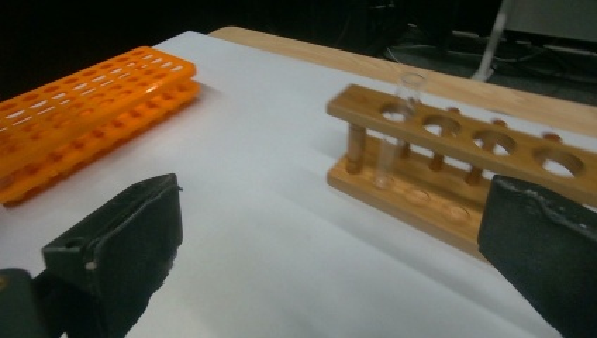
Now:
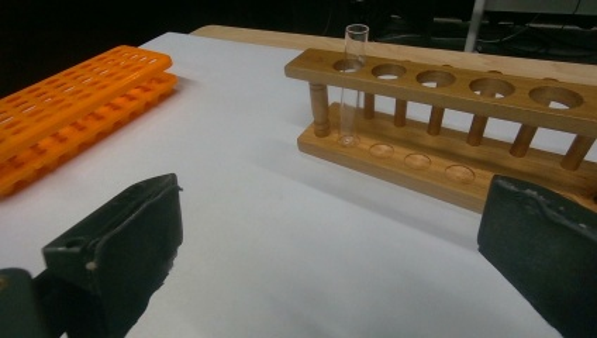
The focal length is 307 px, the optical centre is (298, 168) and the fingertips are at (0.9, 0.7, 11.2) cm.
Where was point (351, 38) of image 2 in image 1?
[405, 88]
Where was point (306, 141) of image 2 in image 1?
[336, 176]
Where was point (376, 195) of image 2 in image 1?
[409, 245]
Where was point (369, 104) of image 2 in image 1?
[405, 144]
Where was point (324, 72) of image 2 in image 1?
[370, 117]
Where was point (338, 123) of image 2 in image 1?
[373, 162]
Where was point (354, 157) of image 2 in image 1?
[387, 201]
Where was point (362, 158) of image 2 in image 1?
[396, 203]
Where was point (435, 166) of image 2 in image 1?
[474, 222]
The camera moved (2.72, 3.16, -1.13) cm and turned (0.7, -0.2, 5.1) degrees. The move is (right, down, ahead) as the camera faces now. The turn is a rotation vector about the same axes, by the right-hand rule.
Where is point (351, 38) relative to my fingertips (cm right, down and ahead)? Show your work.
In image 1: (405, 88)
Lens distortion: small
Corrected for the turn = (405, 88) rotated by (-0.7, 0.2, -5.1) degrees = (398, 83)
Parallax in x = 398 - 351 = 47 px
Pixels from centre = 398 - 298 = 100 px
Depth = (focal length × move right - pixels from centre × move ahead) / parallax = (307 × 2.72 - 100 × (-1.13)) / 47 = (835.04 - (-113)) / 47 = 948.04 / 47 = 20.2 cm
Right of the camera = (x - centre x) × depth / focal length = (351 - 298) × 20.2 / 307 = 3.5 cm
Down from the camera = (y - centre y) × depth / focal length = (38 - 168) × 20.2 / 307 = -8.6 cm
Offset = (right, down, depth) - fingertips = (3.5, -8.6, 20.2) - (0.9, 0.7, 11.2) = (2.6, -9.3, 9.0) cm
Between the fingers? no
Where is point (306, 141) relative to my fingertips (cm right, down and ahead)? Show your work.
In image 1: (336, 176)
Lens distortion: small
Corrected for the turn = (336, 176) rotated by (-0.7, 0.2, -5.1) degrees = (338, 176)
Parallax in y = 176 - 141 = 35 px
Pixels from centre = 176 - 168 = 8 px
Depth = (focal length × move down - pixels from centre × move ahead) / parallax = (307 × 3.16 - 8 × (-1.13)) / 35 = (970.12 - (-9.04)) / 35 = 979.16 / 35 = 28.0 cm
Right of the camera = (x - centre x) × depth / focal length = (306 - 298) × 28.0 / 307 = 0.7 cm
Down from the camera = (y - centre y) × depth / focal length = (141 - 168) × 28.0 / 307 = -2.5 cm
Offset = (right, down, depth) - fingertips = (0.7, -2.5, 28.0) - (0.9, 0.7, 11.2) = (-0.2, -3.2, 16.8) cm
Between the fingers? no
